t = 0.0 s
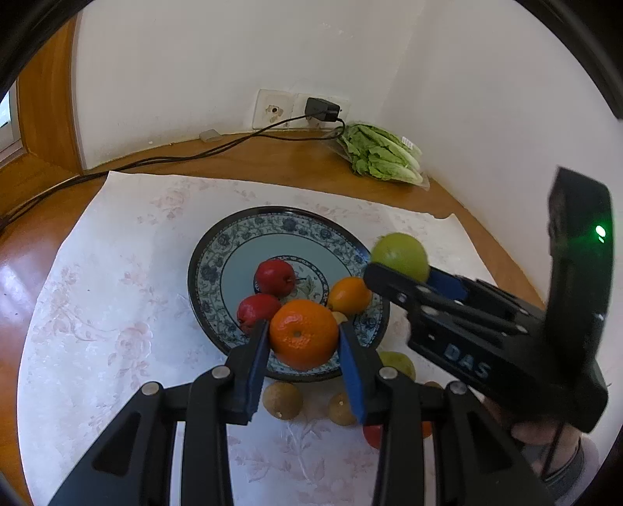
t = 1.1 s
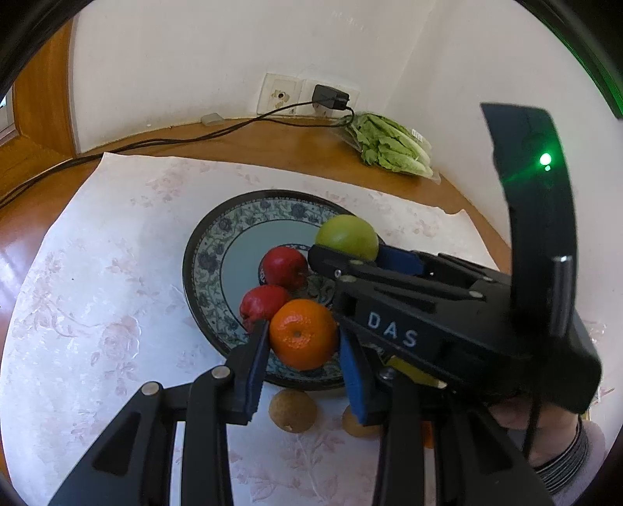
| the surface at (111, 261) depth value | 144 millimetres |
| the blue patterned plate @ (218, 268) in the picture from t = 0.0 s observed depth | 194 millimetres |
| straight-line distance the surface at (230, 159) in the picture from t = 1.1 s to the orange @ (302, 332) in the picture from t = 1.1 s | 257 millimetres |
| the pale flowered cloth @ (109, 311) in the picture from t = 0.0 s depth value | 146 millimetres |
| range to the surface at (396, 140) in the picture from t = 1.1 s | 383 millimetres |
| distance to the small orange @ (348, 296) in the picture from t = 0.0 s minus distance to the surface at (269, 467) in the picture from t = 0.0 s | 70 millimetres |
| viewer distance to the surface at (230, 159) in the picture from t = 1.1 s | 277 millimetres |
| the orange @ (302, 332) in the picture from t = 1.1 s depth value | 106 millimetres |
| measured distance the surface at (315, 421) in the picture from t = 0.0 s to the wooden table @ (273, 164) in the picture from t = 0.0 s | 347 millimetres |
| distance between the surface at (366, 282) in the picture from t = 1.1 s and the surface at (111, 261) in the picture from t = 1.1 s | 181 millimetres |
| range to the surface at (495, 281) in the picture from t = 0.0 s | 339 millimetres |
